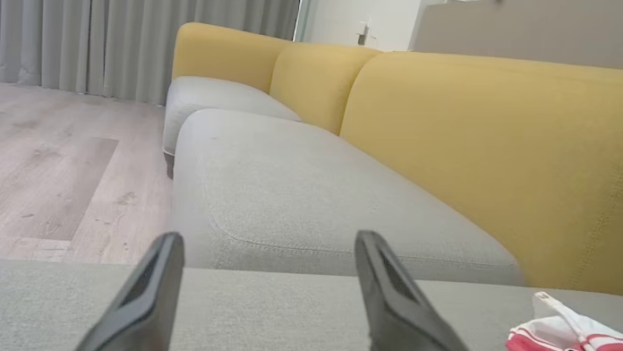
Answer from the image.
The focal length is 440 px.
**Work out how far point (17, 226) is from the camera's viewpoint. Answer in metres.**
1.10m.

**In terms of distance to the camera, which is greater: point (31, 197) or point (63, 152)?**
Point (63, 152).

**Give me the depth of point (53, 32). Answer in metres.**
3.06m.

